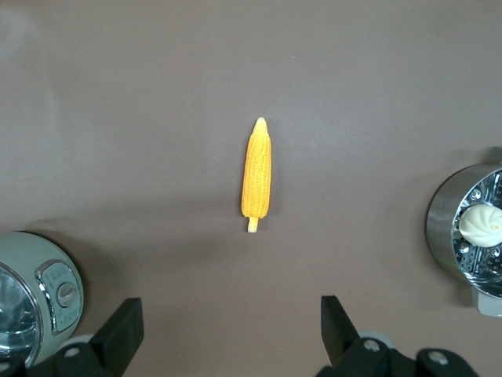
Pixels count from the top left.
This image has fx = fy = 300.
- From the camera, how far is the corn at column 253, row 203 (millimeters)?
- about 548mm
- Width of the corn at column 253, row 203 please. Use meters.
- about 0.050m
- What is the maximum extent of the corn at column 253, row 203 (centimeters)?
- about 21.0cm
